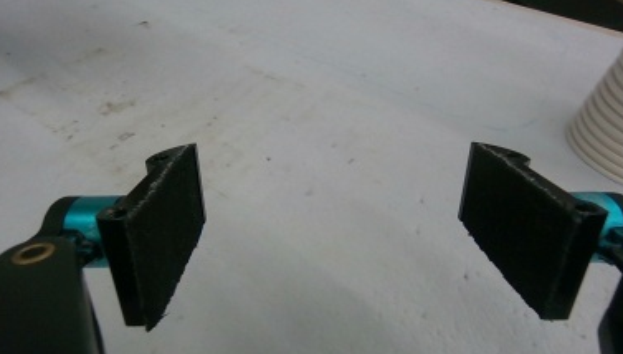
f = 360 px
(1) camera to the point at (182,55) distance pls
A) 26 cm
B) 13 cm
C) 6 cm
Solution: A
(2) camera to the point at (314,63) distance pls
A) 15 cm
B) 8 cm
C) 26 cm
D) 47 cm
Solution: C
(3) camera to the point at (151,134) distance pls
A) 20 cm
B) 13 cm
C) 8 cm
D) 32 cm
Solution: A
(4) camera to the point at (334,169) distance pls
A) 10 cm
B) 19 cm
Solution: B
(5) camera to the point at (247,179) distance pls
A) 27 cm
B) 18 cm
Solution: B
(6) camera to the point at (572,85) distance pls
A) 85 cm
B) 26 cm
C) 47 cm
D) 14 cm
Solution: B
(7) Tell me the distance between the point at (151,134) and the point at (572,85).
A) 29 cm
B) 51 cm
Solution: A
